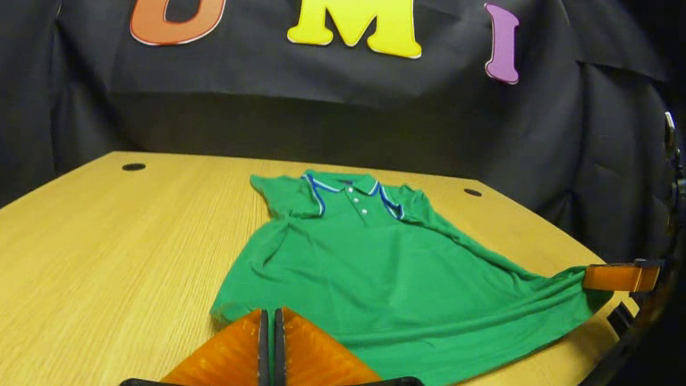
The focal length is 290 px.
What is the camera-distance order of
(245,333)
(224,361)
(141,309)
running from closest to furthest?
(224,361)
(245,333)
(141,309)

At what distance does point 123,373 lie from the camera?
0.11m

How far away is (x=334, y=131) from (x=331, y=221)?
1.190 feet

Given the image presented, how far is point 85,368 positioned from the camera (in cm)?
9.7

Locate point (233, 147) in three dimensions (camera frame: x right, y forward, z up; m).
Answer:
(-0.263, 0.656, 0.129)

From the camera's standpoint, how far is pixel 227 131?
0.64 metres

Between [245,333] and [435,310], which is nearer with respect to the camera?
[245,333]

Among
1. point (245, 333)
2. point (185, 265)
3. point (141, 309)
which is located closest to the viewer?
point (245, 333)

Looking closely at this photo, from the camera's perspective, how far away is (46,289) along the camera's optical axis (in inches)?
5.51

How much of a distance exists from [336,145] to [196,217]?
439 millimetres

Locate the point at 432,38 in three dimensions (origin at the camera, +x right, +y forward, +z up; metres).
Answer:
(0.261, 0.625, 0.448)

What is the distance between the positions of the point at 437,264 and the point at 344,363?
25.0 cm

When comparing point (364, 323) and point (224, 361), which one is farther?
point (364, 323)

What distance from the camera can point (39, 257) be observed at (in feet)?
0.55

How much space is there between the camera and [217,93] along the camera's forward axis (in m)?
0.59

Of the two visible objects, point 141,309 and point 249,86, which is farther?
point 249,86

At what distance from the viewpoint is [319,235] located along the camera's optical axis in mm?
348

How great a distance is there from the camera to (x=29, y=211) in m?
0.23

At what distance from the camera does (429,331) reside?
0.21 meters

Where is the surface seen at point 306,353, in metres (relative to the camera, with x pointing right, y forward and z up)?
(-0.011, 0.102, -0.076)

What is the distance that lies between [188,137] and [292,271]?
53.7 centimetres

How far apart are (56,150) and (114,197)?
462mm

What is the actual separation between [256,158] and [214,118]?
0.15 meters
